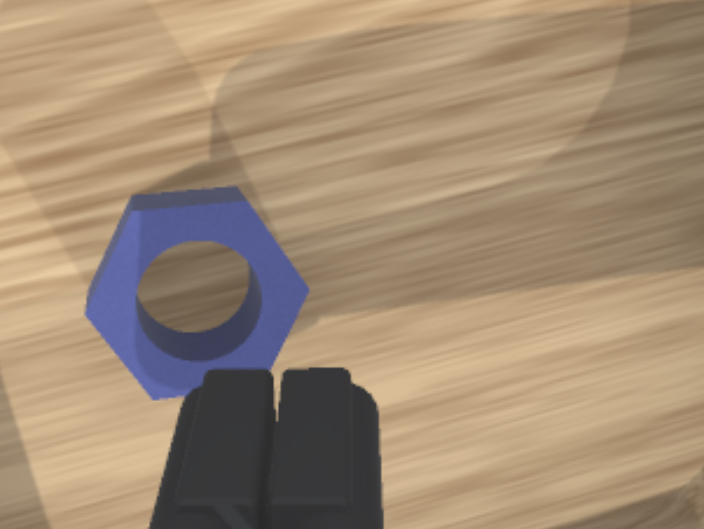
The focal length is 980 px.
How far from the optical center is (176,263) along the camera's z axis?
176mm

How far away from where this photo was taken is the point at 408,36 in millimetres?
176

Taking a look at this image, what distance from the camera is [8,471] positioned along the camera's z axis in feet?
0.583

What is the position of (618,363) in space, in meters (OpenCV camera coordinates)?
(0.054, 0.020, 0.201)

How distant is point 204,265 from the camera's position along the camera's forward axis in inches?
6.98

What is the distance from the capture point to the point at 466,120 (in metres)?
0.182

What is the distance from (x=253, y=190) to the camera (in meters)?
0.176

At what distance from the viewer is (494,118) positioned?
18.3 centimetres

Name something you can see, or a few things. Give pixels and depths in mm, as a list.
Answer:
- tray (319, 24): 172 mm
- nut (214, 347): 170 mm

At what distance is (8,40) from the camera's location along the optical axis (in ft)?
0.530
